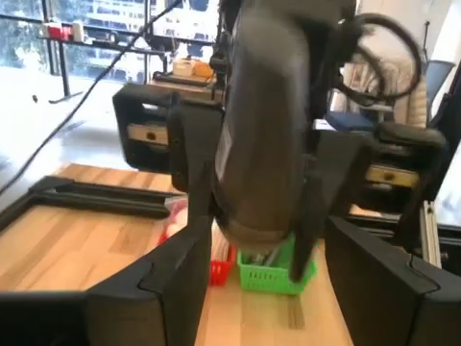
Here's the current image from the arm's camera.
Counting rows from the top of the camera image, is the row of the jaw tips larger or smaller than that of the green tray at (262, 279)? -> The row number is smaller for the jaw tips.
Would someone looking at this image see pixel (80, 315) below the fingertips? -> Yes.
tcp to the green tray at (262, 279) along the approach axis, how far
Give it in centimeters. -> Projected onto the approach axis, the distance from the fingertips to the green tray comes to 27.1 cm.
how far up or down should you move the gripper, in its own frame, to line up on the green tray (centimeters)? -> In the eye-in-hand camera, the up/down gap between the gripper's aim and the green tray is 23.4 cm down.
